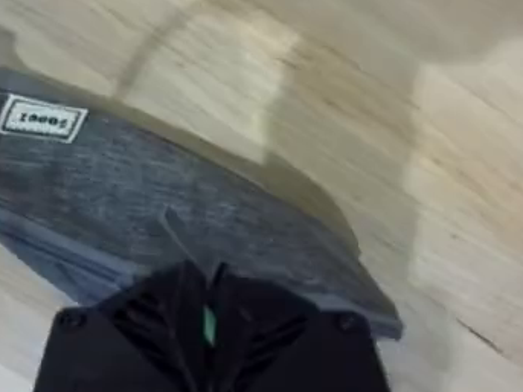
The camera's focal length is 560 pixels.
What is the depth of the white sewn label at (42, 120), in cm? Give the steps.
Real size ~ 3.6 cm
Edge pixels: (3, 113), (80, 128)
Size in pixels = sqrt((80 - 3)**2 + (128 - 113)**2) = 78 px
Distance = focal length * real size / size in pixels = 560 * 3.6 / 78 = 25.8 cm
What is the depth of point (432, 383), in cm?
30.4
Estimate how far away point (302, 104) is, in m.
0.27
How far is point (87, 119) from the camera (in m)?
0.25
